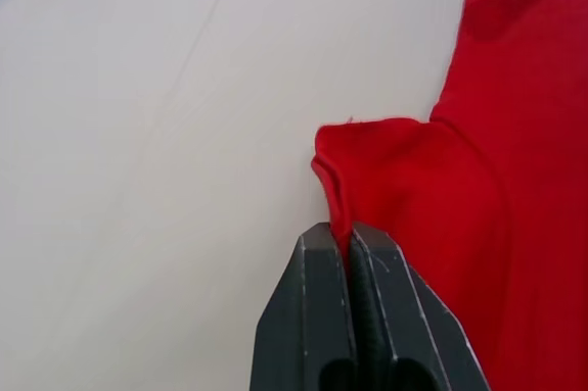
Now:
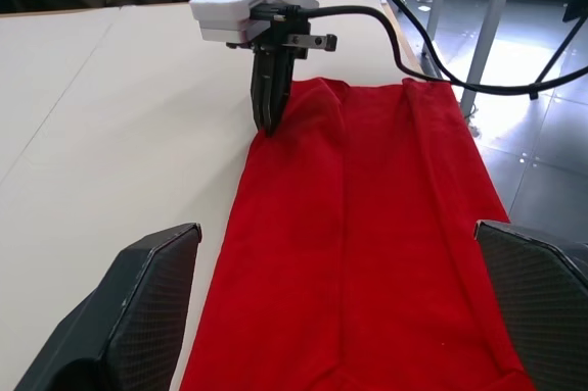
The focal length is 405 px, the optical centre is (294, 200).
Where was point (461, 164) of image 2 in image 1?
out of view
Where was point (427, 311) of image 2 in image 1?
out of view
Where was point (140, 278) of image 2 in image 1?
on the gripper
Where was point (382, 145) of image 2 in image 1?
out of view
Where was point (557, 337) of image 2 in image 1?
on the gripper
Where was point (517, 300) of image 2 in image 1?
on the gripper
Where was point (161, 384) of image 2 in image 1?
on the gripper
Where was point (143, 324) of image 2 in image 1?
on the gripper
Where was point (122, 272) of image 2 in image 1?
on the gripper
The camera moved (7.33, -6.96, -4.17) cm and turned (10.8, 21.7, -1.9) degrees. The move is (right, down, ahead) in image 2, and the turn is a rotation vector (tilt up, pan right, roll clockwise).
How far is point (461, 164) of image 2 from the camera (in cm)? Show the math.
In image 1: out of view, so can't triangulate
Depth ≈ 32.4 cm
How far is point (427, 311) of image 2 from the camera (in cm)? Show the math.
In image 1: out of view, so can't triangulate
Depth ≈ 23.6 cm
